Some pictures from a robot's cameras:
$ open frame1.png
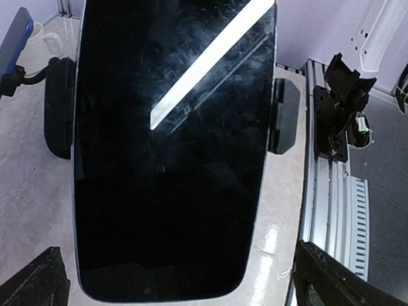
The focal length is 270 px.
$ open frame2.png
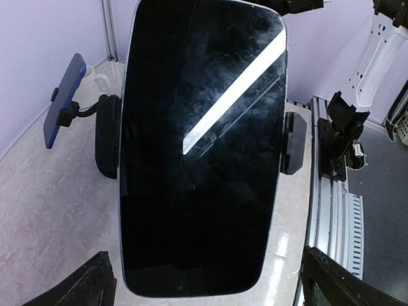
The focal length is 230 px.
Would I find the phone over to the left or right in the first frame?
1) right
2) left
2) left
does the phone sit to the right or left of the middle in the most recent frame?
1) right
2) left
2) left
